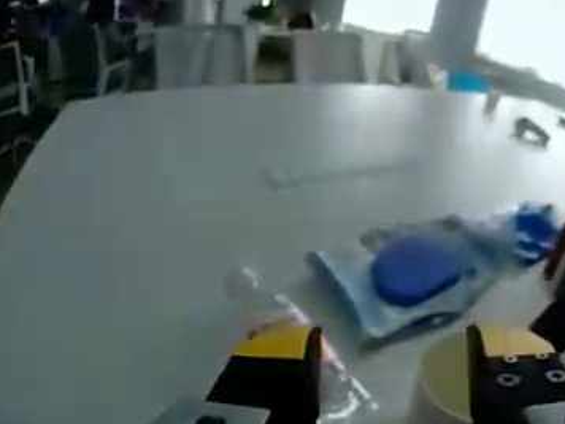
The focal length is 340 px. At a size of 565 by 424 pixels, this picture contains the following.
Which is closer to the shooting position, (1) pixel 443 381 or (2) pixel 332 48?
(1) pixel 443 381

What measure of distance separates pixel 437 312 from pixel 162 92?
86.9cm

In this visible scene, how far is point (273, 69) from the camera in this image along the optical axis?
404.8cm

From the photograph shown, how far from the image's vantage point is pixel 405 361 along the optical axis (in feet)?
0.80

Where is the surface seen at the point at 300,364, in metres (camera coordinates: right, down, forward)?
(0.003, 0.047, 0.098)

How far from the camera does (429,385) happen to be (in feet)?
0.48

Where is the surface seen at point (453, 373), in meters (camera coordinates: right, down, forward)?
(0.084, 0.090, 0.149)

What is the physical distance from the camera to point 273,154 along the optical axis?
569mm

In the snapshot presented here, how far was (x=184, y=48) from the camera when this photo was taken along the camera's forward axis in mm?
1231

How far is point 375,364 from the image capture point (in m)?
0.24

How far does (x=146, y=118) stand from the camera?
690 mm

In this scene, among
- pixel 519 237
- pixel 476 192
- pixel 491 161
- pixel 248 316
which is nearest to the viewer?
pixel 248 316

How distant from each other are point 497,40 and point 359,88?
198.8 cm

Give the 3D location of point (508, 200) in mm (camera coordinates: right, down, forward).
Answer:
(373, -14, 471)

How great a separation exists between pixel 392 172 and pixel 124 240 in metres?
0.42

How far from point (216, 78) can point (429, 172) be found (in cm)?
109.8

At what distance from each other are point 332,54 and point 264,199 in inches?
53.45

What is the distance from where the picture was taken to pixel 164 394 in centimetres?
21.8

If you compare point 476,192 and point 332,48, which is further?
point 332,48

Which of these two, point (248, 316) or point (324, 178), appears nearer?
point (248, 316)

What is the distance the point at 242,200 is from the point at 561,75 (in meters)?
2.48

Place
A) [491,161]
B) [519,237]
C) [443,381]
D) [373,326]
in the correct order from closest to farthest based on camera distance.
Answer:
[443,381] < [373,326] < [519,237] < [491,161]

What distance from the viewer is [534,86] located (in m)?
1.85
